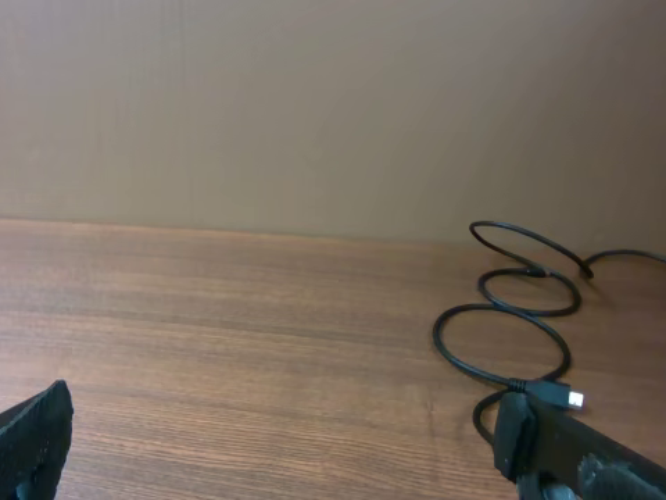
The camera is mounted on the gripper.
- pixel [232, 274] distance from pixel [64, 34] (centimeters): 37.2
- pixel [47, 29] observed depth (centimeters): 53.1
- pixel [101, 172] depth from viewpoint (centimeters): 60.9
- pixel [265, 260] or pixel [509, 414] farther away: pixel [265, 260]
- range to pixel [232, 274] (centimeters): 52.8
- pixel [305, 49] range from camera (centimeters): 53.6
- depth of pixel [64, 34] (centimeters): 53.3
